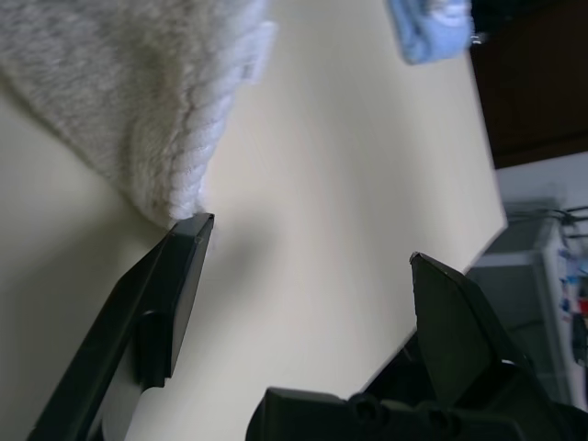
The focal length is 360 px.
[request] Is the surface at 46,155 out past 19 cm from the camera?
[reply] Nope.
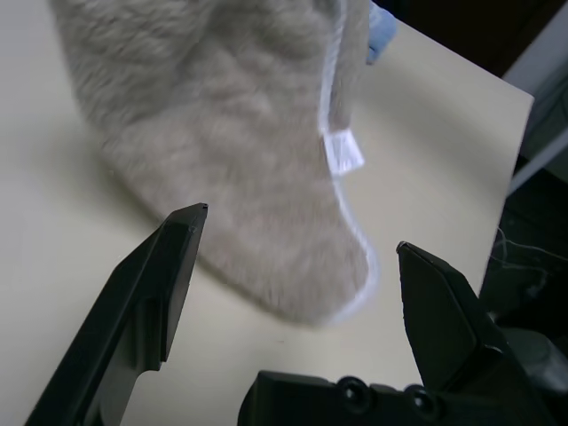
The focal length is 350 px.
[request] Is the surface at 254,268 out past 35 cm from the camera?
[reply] Nope.
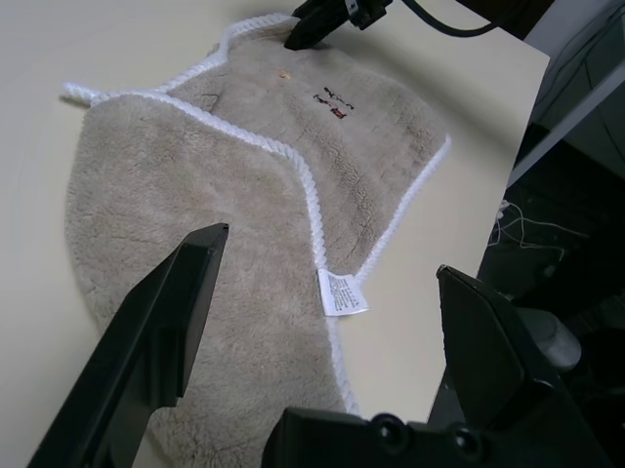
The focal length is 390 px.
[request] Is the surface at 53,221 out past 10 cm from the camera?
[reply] Yep.
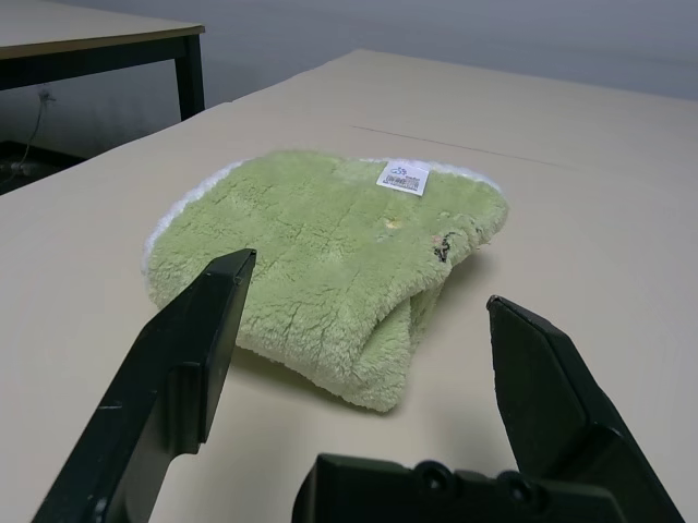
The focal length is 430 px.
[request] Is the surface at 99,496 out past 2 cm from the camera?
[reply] Yep.
